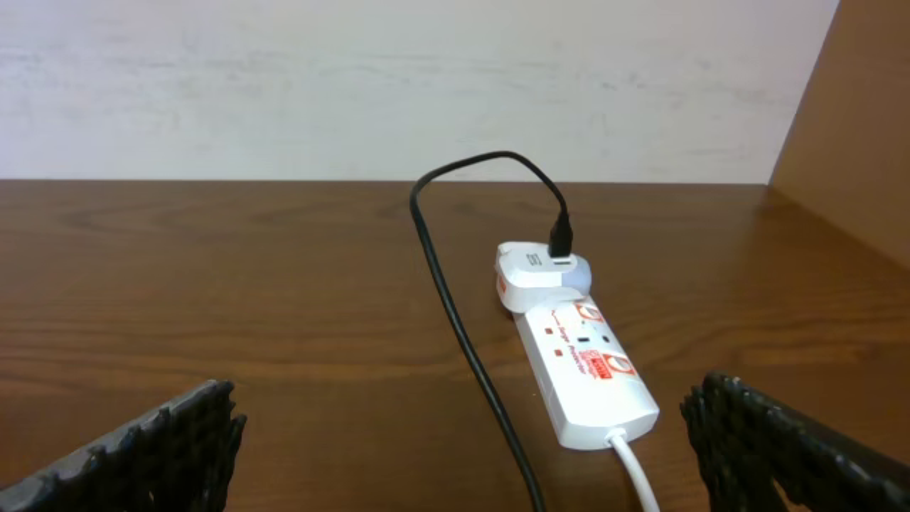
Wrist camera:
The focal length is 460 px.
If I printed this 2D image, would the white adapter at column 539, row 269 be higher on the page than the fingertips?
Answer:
yes
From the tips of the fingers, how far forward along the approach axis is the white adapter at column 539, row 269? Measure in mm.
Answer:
241
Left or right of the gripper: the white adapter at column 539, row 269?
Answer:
right
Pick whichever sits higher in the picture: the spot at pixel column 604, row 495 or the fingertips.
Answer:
the fingertips
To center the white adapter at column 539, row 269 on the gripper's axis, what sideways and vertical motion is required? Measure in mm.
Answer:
65 to the right / 85 down
